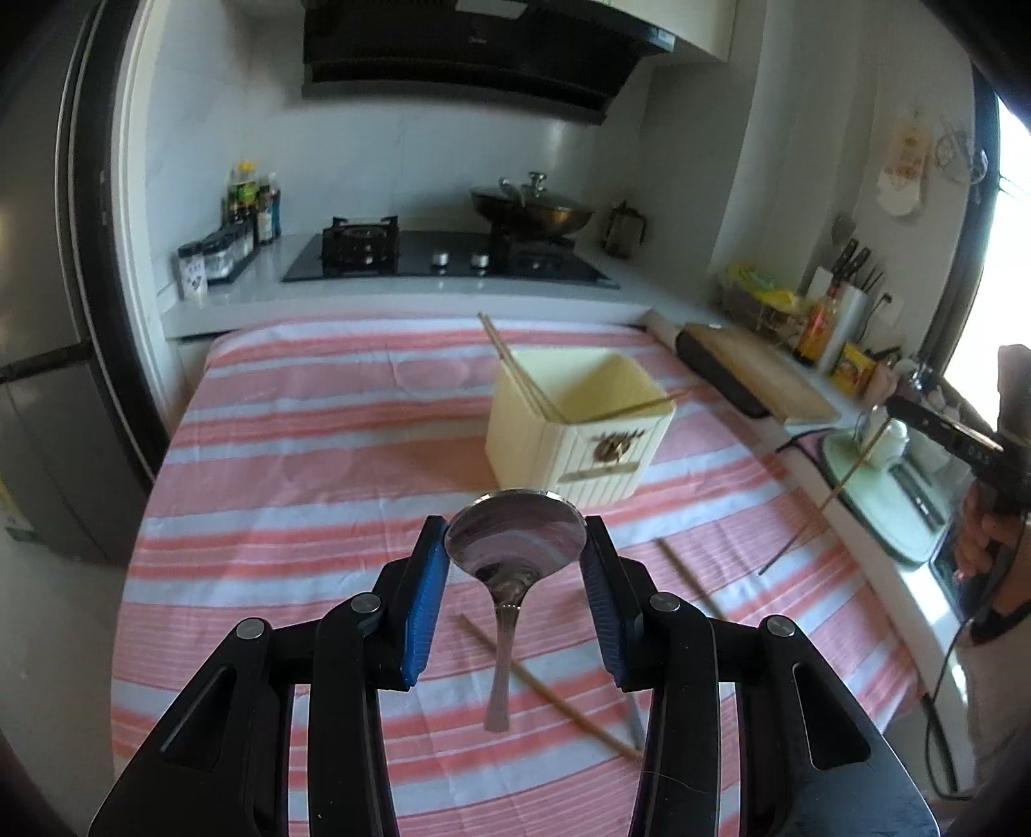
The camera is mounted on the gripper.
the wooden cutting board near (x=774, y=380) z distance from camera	0.62 meters
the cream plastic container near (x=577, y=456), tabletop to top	0.12 meters
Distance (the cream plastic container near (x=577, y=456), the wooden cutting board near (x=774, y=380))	0.51 meters
